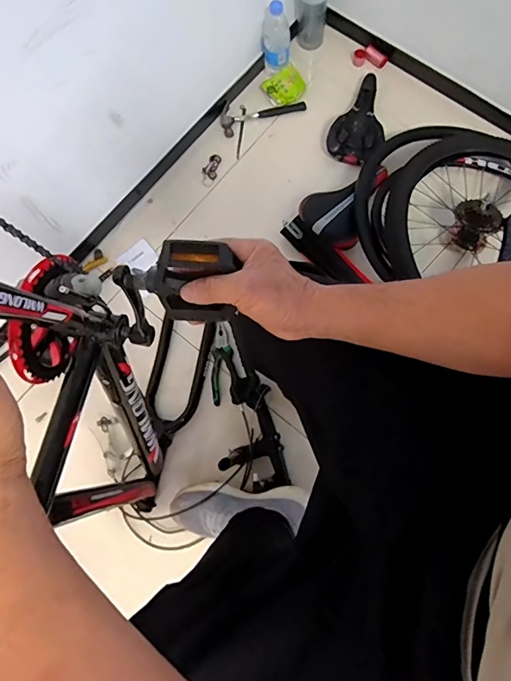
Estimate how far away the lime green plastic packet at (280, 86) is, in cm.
122.4
